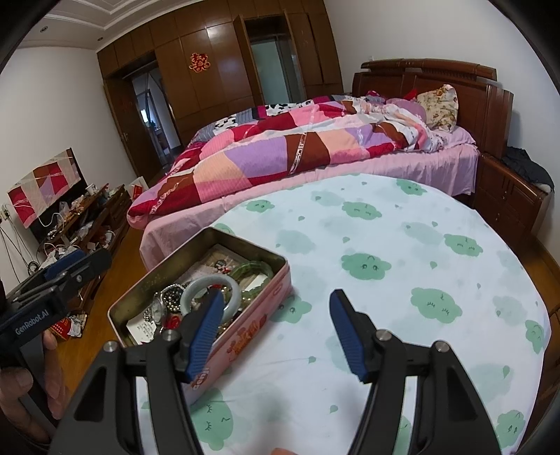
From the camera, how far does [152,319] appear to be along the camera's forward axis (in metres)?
0.239

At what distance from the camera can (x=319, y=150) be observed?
828mm

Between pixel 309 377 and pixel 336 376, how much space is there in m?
0.025

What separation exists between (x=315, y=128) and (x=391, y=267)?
35.63 inches

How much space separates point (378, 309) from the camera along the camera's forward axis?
208 mm

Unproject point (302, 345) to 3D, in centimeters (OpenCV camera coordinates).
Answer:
(3.0, 10.9, 20.0)

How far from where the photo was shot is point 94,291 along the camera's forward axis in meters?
1.237

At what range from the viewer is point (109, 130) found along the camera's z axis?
2092 millimetres

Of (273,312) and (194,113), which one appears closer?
(273,312)

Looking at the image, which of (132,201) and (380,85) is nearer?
(380,85)

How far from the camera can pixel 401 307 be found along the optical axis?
0.655 feet

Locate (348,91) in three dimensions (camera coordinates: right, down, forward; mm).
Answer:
(1171, -2311, 2632)

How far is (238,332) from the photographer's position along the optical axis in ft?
0.614

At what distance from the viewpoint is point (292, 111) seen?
1.065 meters

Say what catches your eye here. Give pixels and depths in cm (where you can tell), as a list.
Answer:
- nightstand (508, 200)
- green bangle (256, 268)
- pink metal tin (245, 315): 19.0 cm
- pale jade bangle (203, 284)
- table (403, 280): 22.4 cm

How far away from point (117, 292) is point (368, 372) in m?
1.642

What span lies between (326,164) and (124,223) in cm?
203.2

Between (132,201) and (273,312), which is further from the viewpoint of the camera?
(132,201)
